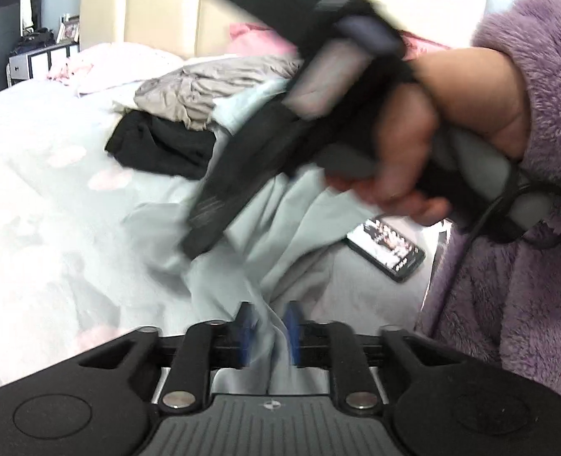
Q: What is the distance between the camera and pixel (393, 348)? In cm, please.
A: 8.2 centimeters or so.
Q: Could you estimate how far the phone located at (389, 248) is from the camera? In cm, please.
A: It's about 34.5 centimeters away.
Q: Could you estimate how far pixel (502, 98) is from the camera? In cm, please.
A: Approximately 10.4 centimeters.
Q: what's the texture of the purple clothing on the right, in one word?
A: fuzzy
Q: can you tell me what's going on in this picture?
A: clothes are lying on a pale bed, with a phone near them. someone in a fuzzy purple top is holding a black gripper device over the pile, and another dark gripper shows along the bottom edge.
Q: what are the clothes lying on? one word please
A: bed
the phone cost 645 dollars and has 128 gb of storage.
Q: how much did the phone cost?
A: 645 dollars
